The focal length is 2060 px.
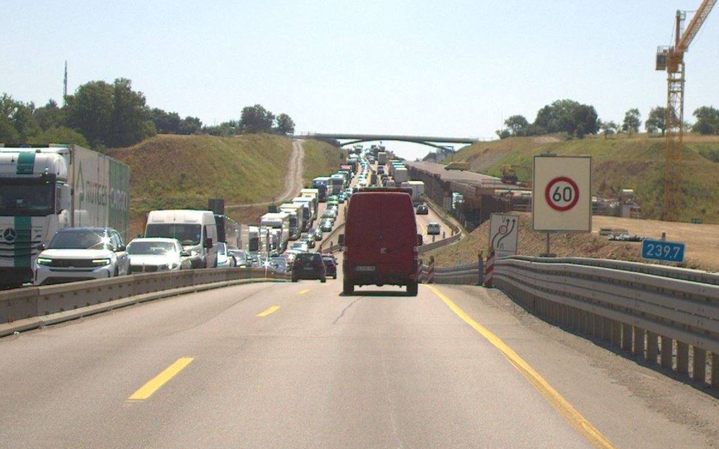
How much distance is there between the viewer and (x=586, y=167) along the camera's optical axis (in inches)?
1692

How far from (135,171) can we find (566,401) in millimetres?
50876

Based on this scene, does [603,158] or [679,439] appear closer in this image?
[679,439]

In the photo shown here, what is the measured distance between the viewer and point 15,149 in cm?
5771

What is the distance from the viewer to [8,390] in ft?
60.2

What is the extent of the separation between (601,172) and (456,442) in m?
28.4

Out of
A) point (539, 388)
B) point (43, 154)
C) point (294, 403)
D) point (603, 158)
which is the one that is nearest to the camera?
point (294, 403)

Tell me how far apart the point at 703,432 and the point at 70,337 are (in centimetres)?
1282

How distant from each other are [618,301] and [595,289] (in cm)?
246

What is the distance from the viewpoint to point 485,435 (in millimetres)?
15293

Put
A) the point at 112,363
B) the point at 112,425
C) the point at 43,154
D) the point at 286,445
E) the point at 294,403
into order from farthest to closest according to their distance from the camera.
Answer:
the point at 43,154 → the point at 112,363 → the point at 294,403 → the point at 112,425 → the point at 286,445

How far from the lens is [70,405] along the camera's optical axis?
674 inches

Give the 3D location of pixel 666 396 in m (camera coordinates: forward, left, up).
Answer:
(18.85, -2.81, -1.57)

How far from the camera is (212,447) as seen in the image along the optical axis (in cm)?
1432

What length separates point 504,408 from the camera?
57.4 feet

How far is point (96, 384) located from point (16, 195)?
127ft

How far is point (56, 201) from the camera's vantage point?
56.0 m

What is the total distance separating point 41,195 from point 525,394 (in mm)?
38464

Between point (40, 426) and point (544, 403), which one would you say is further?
point (544, 403)

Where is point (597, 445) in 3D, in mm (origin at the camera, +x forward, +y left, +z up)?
(14784, -1704, -1573)

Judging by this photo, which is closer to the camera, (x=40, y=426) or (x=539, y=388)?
(x=40, y=426)

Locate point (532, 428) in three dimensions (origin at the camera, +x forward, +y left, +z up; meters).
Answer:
(15.90, -1.34, -1.57)

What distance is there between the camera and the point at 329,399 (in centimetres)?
1809
